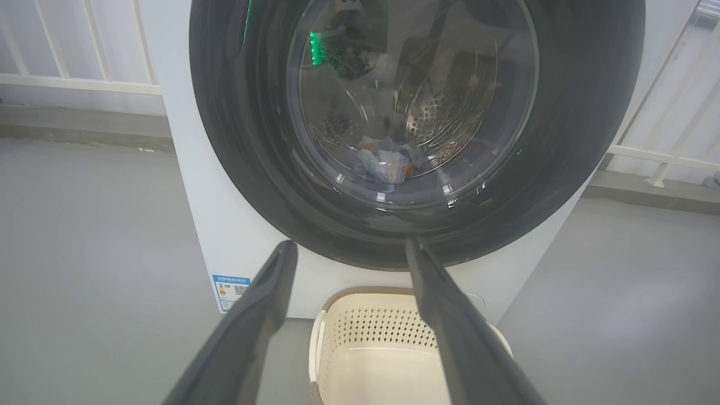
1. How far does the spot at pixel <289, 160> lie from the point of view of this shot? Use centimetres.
approximately 35.8cm
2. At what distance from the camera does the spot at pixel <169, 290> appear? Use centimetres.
approximately 60.8cm
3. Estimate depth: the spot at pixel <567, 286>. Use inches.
approximately 31.0in
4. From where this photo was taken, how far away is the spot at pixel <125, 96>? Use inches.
approximately 41.6in
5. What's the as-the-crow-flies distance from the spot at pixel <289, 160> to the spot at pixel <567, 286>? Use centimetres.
approximately 86.6cm
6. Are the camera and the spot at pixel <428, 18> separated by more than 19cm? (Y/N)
Y
